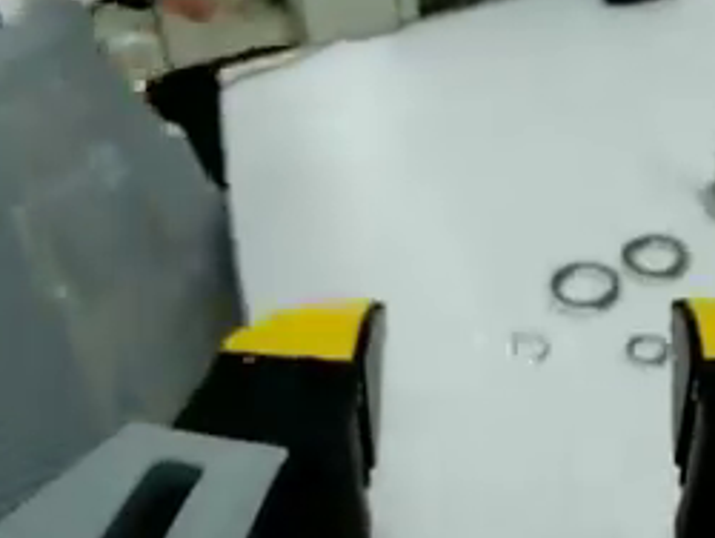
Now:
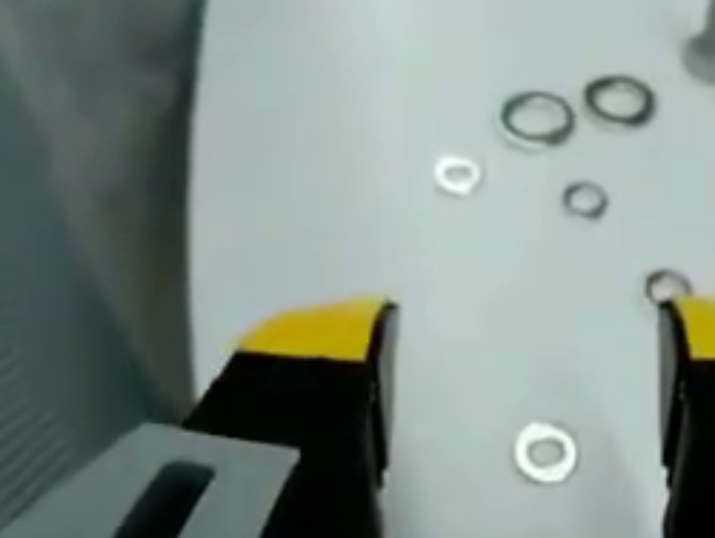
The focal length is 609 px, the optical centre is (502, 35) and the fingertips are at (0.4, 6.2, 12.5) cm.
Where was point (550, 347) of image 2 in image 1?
[628, 490]
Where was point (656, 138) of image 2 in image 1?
[694, 283]
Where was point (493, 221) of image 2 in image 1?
[564, 382]
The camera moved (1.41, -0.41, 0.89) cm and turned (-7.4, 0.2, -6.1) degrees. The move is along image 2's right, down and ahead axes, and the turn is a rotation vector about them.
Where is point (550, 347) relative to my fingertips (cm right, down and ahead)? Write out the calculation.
Match in image 1: (628, 490)
Lens distortion: too large to triangulate
Depth by eye ~ 17.9 cm
Right of the camera ~ 1.6 cm
Down from the camera ~ 10.1 cm
Offset = (right, down, depth) - fingertips = (1.6, 10.1, 17.9) - (0.4, 6.2, 12.5) = (1.2, 3.9, 5.4) cm
Would closing now pinch that exact spot? no
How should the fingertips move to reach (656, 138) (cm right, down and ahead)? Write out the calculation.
Match in image 1: (694, 283)
Lens distortion: too large to triangulate
Depth by eye ~ 25.6 cm
Right of the camera ~ 6.7 cm
Down from the camera ~ 4.5 cm
Offset = (right, down, depth) - fingertips = (6.7, 4.5, 25.6) - (0.4, 6.2, 12.5) = (6.3, -1.7, 13.1) cm
Would closing now pinch that exact spot? no
